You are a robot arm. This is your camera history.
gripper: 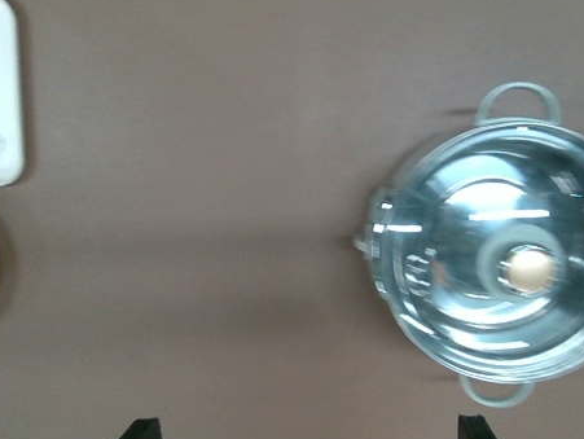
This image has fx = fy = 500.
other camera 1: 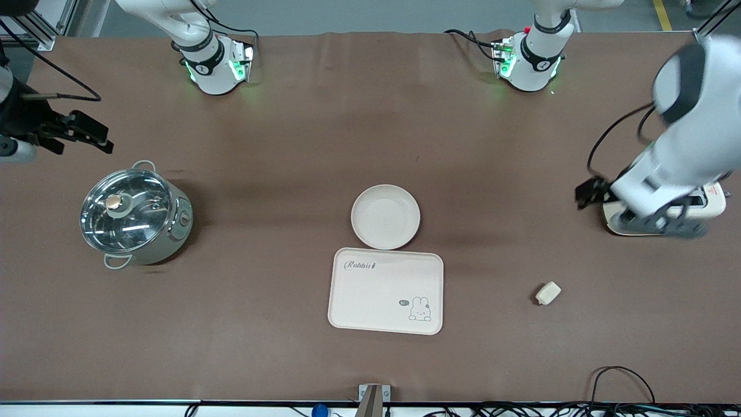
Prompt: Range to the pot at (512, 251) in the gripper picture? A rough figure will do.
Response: 392 mm

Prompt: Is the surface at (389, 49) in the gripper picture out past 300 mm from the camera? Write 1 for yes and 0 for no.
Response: 1

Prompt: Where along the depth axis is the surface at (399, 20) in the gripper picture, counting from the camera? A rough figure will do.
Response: 551 mm

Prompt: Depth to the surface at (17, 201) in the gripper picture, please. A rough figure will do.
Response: 653 mm

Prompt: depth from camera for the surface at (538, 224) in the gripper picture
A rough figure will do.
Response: 485 mm

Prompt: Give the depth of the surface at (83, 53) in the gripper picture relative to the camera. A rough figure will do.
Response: 614 mm

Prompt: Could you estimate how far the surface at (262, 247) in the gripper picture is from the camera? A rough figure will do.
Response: 610 mm

